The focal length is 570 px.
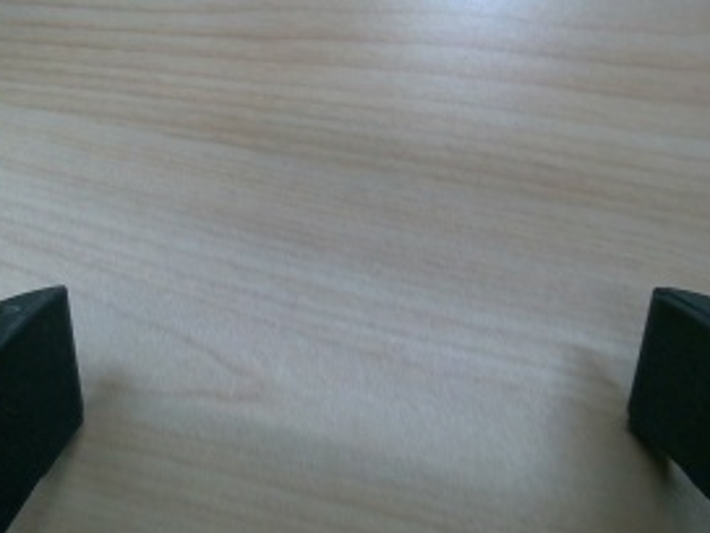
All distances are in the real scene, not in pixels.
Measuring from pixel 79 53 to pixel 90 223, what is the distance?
0.049 meters

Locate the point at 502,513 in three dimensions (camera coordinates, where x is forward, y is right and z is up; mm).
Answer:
(92, 23, -39)

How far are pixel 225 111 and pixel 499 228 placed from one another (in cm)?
6.5

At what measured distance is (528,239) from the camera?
117 millimetres

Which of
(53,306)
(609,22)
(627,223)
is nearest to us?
(53,306)

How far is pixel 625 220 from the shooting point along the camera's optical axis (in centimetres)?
12.0

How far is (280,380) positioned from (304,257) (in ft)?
0.081

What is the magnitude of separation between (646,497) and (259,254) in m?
0.078

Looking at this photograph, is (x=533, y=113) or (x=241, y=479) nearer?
(x=241, y=479)

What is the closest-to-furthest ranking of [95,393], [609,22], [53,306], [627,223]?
[53,306]
[95,393]
[627,223]
[609,22]

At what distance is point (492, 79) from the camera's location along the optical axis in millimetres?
136

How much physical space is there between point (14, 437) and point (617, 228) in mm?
112

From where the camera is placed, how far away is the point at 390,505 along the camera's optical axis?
0.091 metres

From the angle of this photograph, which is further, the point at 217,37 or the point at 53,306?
the point at 217,37

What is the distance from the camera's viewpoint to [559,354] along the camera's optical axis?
10.6cm

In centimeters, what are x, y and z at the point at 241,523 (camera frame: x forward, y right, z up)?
(8.8, -1.8, -4.1)

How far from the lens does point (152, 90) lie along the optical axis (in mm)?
127

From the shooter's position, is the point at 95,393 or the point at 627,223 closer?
the point at 95,393

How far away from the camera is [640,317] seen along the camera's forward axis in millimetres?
110

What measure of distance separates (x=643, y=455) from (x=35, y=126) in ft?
0.447

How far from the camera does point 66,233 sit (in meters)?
0.109

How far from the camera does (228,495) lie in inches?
3.54

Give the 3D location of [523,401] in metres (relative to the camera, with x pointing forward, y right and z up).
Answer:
(0.101, 0.029, -0.023)
